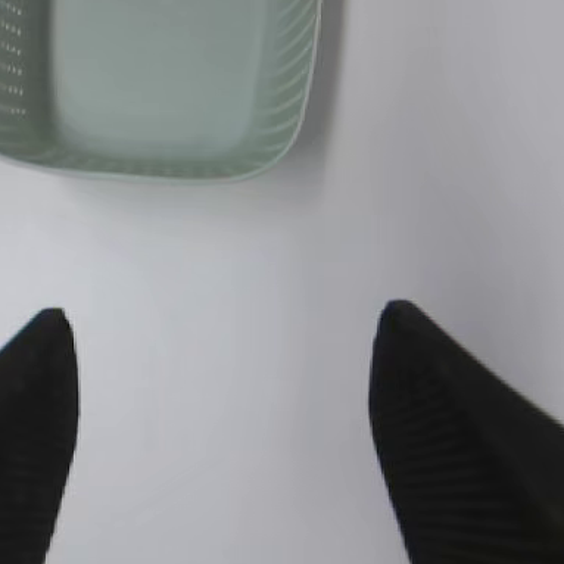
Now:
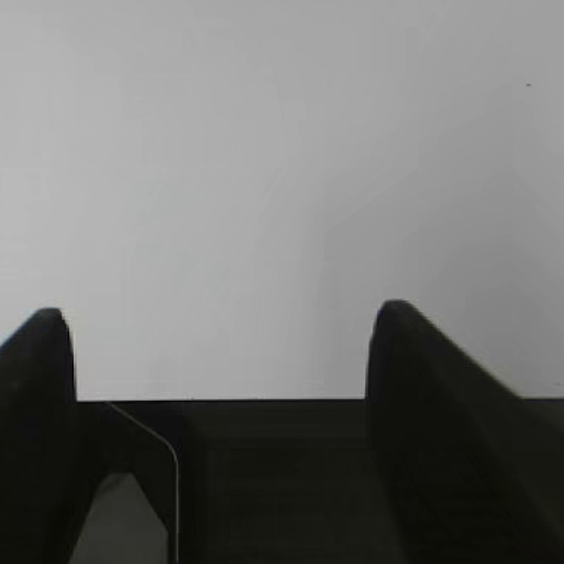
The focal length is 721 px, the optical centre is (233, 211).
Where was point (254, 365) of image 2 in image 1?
out of view
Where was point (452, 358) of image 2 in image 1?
on the gripper
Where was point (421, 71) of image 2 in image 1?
out of view
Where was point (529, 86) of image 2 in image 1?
out of view
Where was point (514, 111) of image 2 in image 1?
out of view
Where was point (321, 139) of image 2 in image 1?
out of view
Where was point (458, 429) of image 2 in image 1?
on the gripper
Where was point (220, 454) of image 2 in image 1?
out of view
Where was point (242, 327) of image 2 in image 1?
out of view
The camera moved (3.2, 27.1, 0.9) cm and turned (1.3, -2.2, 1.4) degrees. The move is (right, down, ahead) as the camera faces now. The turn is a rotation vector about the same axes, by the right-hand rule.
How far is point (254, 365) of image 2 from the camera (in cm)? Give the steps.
Same point in image 1: out of view, so can't triangulate
Depth ≈ 34.8 cm
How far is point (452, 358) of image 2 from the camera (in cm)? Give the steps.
Same point in image 1: it moves with the camera, so can't triangulate
Depth ≈ 9.8 cm
